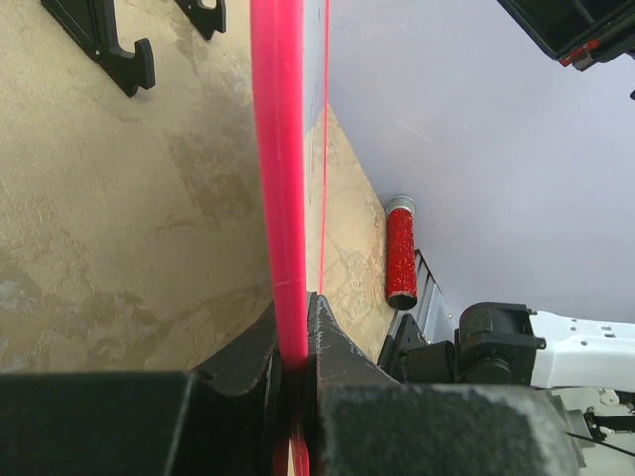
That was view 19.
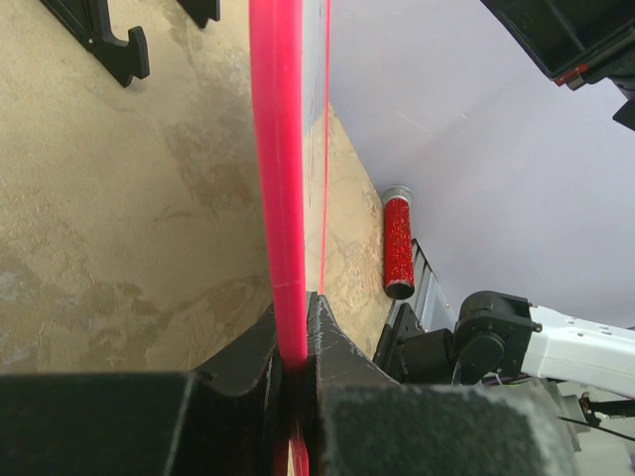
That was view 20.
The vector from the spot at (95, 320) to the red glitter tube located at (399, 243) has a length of 44 cm.
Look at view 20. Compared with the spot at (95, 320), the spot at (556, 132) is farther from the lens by 37 cm.
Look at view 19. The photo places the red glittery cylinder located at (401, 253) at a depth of 57 cm.
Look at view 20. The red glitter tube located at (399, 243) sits 57 cm from the camera.
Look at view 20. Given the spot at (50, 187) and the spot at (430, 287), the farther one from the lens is the spot at (430, 287).
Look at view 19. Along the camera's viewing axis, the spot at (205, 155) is 32 cm out.
